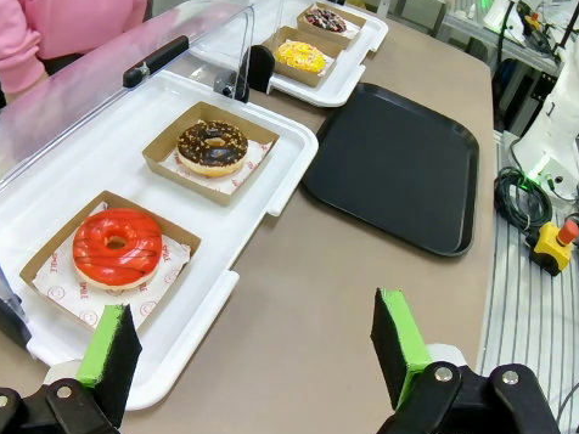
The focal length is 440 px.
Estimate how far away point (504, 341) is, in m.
0.584
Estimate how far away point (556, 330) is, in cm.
60.0
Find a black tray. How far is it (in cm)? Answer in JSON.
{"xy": [395, 163], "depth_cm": 63.4}
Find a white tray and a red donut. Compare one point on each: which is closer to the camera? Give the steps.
White tray: pixel (101, 157), depth ≈ 55.8 cm
Red donut: pixel (117, 242), depth ≈ 43.2 cm
Depths: 43.2 < 55.8
Answer: red donut
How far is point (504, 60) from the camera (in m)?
1.939
